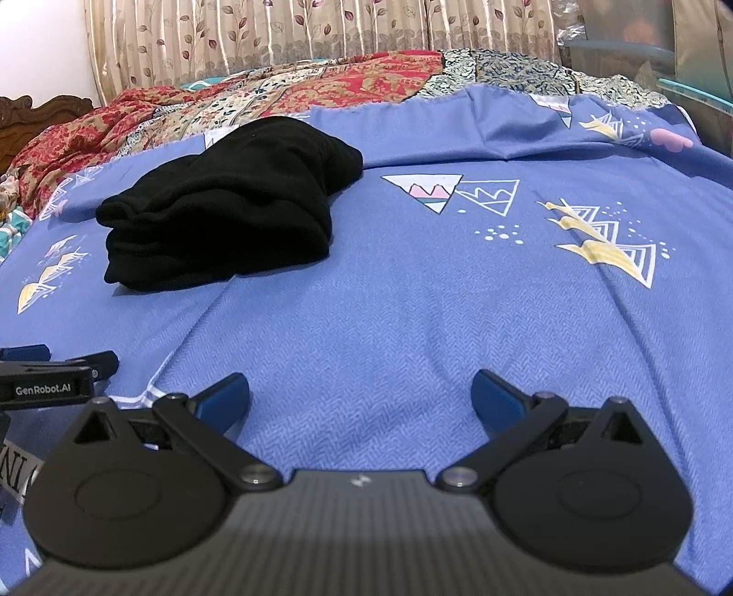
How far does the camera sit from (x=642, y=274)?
0.534ft

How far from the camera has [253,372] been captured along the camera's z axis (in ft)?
0.531

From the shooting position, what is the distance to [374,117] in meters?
0.440

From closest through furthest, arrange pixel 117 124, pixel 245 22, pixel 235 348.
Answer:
pixel 235 348 < pixel 117 124 < pixel 245 22

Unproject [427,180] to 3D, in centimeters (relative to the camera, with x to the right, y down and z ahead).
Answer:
(7.5, -12.0, 34.3)

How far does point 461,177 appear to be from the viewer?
1.122 ft

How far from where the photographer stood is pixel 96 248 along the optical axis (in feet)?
1.198

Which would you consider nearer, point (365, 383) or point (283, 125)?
point (365, 383)

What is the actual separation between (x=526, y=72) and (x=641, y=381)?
0.703 metres

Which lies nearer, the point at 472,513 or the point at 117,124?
the point at 472,513

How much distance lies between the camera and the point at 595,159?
36.5cm

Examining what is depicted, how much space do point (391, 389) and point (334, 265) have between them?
0.111m

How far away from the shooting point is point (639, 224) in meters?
0.215

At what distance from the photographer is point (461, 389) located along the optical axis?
0.448ft

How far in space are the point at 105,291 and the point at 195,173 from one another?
0.156 metres

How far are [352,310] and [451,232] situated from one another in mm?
110

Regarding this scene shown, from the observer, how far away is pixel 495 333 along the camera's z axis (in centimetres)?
15.9

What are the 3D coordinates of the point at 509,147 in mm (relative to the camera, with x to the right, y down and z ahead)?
(196, -188, 379)

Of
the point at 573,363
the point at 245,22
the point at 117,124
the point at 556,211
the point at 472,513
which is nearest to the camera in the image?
the point at 472,513

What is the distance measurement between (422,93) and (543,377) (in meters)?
0.511

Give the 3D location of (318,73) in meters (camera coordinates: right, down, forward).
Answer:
(-0.090, -0.510, 0.667)

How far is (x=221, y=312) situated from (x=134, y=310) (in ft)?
0.327

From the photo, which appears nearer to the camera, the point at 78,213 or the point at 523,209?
the point at 523,209
